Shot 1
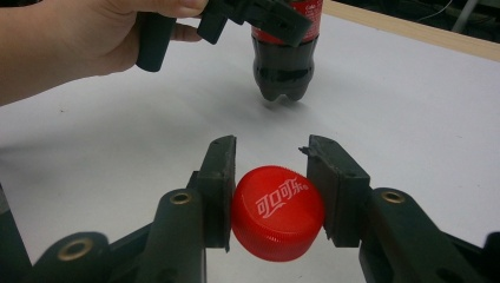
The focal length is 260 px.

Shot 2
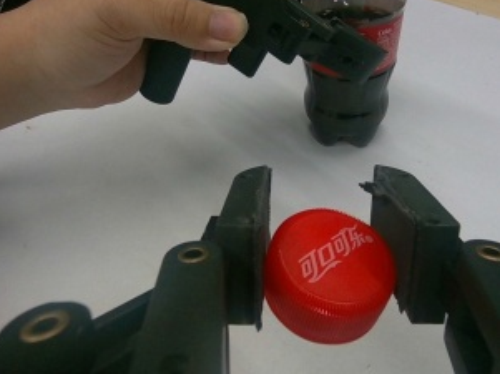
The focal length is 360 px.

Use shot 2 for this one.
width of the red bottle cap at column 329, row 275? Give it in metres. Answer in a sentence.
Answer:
The real-world width of the red bottle cap at column 329, row 275 is close to 0.028 meters.
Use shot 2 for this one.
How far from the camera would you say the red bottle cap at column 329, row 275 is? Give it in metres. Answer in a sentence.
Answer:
The red bottle cap at column 329, row 275 sits 0.079 meters from the camera.
